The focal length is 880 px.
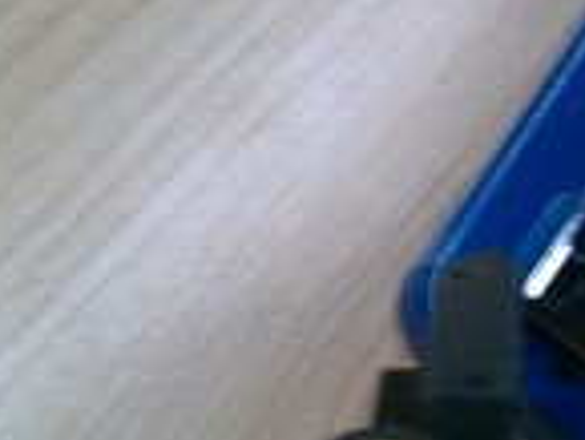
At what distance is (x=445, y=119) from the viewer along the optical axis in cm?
13.2

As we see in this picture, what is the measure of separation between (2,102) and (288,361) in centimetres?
5.2

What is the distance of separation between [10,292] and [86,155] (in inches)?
0.83

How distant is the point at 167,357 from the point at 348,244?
0.029 m

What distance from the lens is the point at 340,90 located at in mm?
133

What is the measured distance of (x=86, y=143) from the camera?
0.129 meters

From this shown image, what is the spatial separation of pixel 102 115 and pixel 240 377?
41 mm

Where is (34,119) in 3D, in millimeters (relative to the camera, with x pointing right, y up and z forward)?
(-34, 13, 130)

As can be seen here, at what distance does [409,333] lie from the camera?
121mm

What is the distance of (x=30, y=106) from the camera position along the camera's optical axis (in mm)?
131

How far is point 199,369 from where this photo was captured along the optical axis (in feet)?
0.393

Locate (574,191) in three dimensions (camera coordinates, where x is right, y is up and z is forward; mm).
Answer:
(35, 4, 107)

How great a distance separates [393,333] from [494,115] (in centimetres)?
3.7

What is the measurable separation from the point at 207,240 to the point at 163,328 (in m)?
0.014

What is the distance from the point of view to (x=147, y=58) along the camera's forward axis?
0.438ft

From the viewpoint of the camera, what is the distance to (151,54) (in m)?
0.134

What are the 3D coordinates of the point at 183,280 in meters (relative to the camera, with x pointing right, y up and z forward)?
(-0.014, -0.008, 0.123)

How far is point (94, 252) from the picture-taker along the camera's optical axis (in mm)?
124
